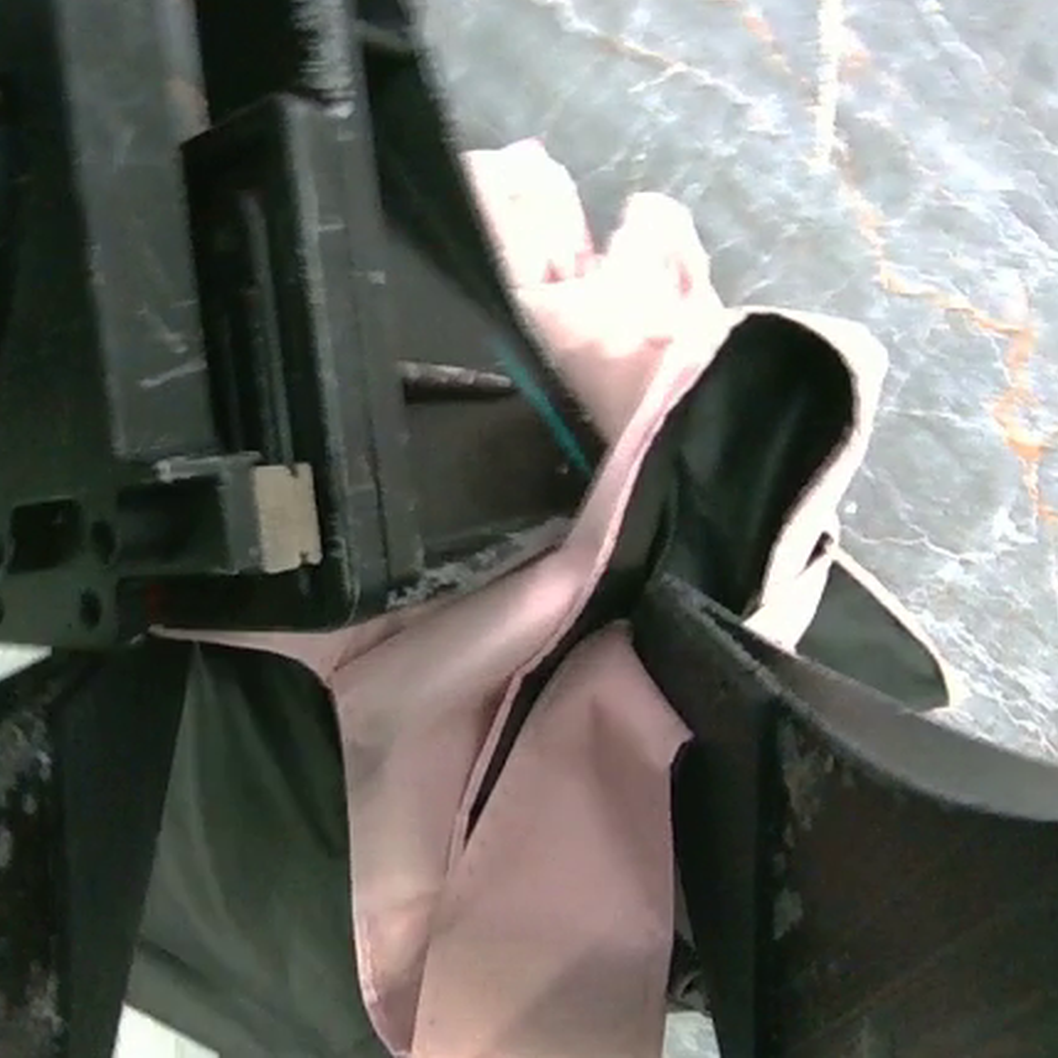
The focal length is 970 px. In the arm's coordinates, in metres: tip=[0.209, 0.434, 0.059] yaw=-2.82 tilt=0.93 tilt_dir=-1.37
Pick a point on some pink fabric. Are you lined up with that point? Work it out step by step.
Pink fabric: at (516, 940)
Spot straight below the gripper: (408, 583)
Offset right in the picture ~ 0.013 m
Offset up in the picture ~ -0.051 m
Picture right, in the arm's axes = (cos(yaw), sin(yaw)) = (cos(-2.82), sin(-2.82)) = (-0.949, -0.316)
Picture up, in the arm's axes = (-sin(yaw), cos(yaw)) = (0.316, -0.949)
Move = offset right * picture right + offset up * picture up = 0.013 * (-0.949, -0.316) + (-0.051) * (0.316, -0.949) = (-0.028, 0.044) m
New position = tip + move = (0.209, 0.434) + (-0.028, 0.044) = (0.181, 0.478) m
Length of the move = sqrt((-0.028)**2 + 0.044**2) = 0.052 m
Lined up (within 0.02 m)? 0.052 >= 0.02, so no
